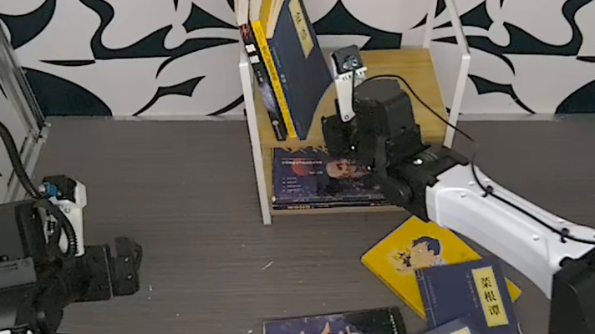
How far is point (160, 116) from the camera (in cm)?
127.5
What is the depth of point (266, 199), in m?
1.02
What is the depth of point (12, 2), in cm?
108.0
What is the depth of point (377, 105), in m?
0.72
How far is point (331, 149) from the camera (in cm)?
85.8
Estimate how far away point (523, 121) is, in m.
1.28
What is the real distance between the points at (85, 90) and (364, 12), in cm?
55.9
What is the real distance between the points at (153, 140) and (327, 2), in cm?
43.9
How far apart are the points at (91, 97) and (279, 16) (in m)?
0.57
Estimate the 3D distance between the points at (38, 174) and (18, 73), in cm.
19.0
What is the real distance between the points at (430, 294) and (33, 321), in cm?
59.6
